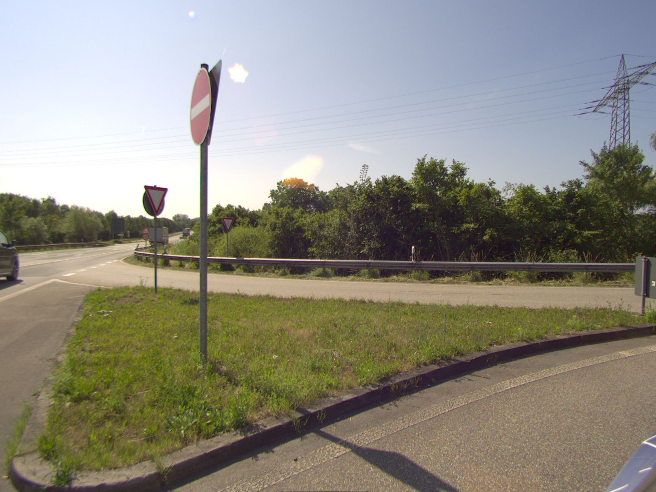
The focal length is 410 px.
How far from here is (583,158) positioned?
27046 mm

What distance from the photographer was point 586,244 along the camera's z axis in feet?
73.3

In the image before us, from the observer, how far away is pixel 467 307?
8.48 metres

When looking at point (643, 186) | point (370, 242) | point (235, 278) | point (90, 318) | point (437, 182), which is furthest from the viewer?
point (643, 186)

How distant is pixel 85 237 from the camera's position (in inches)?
2913

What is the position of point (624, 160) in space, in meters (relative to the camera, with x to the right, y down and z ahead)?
(18.67, -5.15, 25.49)

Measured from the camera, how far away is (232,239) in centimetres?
3630

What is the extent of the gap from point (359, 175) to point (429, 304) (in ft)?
45.3

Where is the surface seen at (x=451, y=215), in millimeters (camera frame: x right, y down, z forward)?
(7445, -1768, 24597)

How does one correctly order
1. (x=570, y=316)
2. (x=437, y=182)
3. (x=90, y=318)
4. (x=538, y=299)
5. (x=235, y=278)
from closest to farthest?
(x=90, y=318) → (x=570, y=316) → (x=538, y=299) → (x=235, y=278) → (x=437, y=182)

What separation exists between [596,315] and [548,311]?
833mm

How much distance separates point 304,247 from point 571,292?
17.7 m

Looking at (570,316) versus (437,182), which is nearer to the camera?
(570,316)

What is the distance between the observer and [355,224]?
23.7m

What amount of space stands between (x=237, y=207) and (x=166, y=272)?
36599 millimetres

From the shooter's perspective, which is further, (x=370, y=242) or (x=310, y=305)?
(x=370, y=242)

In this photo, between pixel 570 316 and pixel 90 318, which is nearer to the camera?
pixel 90 318

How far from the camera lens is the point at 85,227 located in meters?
74.5

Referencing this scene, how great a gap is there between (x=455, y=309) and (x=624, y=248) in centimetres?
2383

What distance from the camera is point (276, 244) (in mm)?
28186

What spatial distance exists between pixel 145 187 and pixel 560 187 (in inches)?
946

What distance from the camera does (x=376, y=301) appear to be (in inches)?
370

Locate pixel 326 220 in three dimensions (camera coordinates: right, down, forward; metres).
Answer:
(-0.07, -1.63, 26.68)
